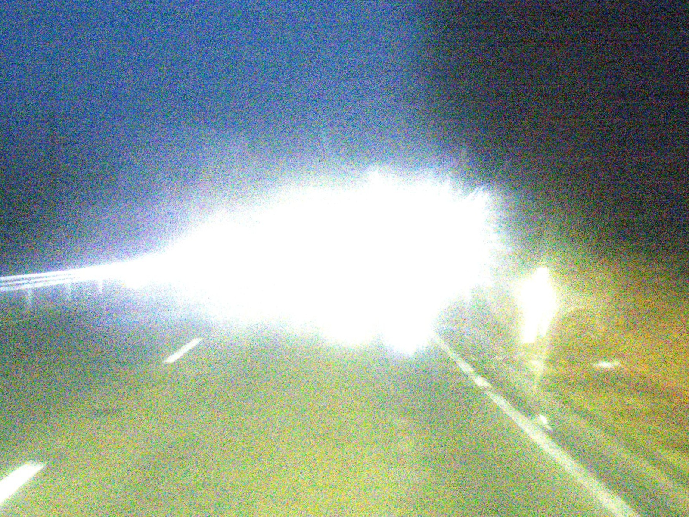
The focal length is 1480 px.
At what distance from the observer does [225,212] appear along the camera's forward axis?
6261 centimetres

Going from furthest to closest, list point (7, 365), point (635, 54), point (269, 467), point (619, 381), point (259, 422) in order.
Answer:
point (635, 54), point (7, 365), point (619, 381), point (259, 422), point (269, 467)

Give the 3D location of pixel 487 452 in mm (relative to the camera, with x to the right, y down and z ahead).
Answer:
(983, 1325, 10155)

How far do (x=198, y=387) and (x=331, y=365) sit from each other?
9.21 ft

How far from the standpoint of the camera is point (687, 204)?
74.0 ft

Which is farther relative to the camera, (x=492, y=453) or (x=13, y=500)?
(x=492, y=453)

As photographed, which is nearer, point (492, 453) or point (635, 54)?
point (492, 453)

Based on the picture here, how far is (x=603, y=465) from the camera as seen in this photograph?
9495 millimetres

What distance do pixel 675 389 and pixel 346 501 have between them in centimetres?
575

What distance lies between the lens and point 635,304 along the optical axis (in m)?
18.3

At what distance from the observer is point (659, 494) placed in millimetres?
8642

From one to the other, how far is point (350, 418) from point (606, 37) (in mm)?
15659

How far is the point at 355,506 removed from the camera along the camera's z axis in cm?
817

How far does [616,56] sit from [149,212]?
39.1m

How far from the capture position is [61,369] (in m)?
16.2

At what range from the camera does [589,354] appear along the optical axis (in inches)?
642

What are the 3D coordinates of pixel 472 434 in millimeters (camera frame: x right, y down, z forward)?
(943, 1291, 10885)

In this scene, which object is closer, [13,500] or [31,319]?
[13,500]

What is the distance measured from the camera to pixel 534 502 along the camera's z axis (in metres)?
8.36

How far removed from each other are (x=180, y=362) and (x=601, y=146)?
1051cm

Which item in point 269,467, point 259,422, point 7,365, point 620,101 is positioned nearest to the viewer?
point 269,467

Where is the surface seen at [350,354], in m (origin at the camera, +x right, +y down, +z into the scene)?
(0.08, 1.15, 17.75)

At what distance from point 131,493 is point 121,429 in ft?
8.14
